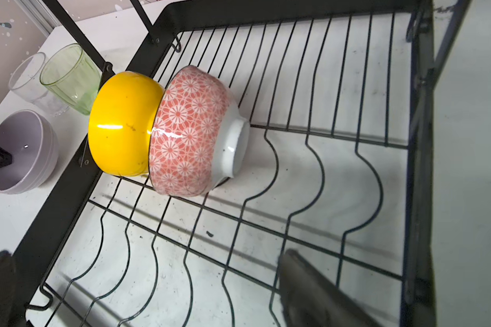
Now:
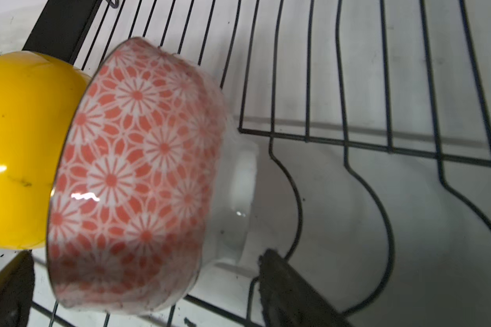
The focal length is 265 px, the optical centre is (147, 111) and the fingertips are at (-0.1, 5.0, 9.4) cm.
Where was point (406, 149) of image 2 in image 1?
[340, 136]
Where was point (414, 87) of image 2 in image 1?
[352, 106]
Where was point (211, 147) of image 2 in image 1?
[220, 110]
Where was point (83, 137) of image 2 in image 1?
[168, 98]
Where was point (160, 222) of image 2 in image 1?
[195, 132]
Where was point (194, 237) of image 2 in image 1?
[210, 144]
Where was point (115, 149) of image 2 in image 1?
[180, 103]
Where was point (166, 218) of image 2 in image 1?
[198, 131]
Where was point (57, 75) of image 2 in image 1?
[148, 82]
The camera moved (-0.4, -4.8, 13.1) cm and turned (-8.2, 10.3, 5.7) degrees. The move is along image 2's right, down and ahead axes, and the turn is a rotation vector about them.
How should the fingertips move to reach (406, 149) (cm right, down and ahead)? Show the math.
Match in image 1: (340, 136)
Lens distortion: small
Corrected for the turn = (340, 136) rotated by (8.2, -10.3, -5.7) degrees = (275, 82)
Parallax in x = 275 - 406 = -131 px
Pixels from centre = 275 - 147 = 128 px
Depth = (focal length · move right - pixels from centre · move ahead) / parallax = (265 · (-0.4) - 128 · 13.1) / (-131) = (-106 - 1676.8) / (-131) = -1782.8 / (-131) = 13.6 cm
Right of the camera = (x - centre x) · depth / focal length = (406 - 147) · 13.6 / 265 = 13.3 cm
Down from the camera = (y - centre y) · depth / focal length = (149 - 111) · 13.6 / 265 = 2.0 cm
From the fingertips = (right, down, depth) - fingertips = (13.3, 2.0, 13.6) - (-0.1, 5.0, 9.4) = (13.4, -3.0, 4.2) cm
Between the fingers? no
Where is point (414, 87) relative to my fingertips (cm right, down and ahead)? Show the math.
Match in image 1: (352, 106)
Lens distortion: small
Corrected for the turn = (352, 106) rotated by (8.2, -10.3, -5.7) degrees = (284, 54)
Parallax in x = 284 - 414 = -130 px
Pixels from centre = 284 - 147 = 137 px
Depth = (focal length · move right - pixels from centre · move ahead) / parallax = (265 · (-0.4) - 137 · 13.1) / (-130) = (-106 - 1794.7) / (-130) = -1900.7 / (-130) = 14.6 cm
Right of the camera ≈ 14.8 cm
Down from the camera ≈ -1.2 cm
From the fingertips = (right, down, depth) - fingertips = (14.8, -1.2, 14.6) - (-0.1, 5.0, 9.4) = (14.9, -6.2, 5.2) cm
Between the fingers? no
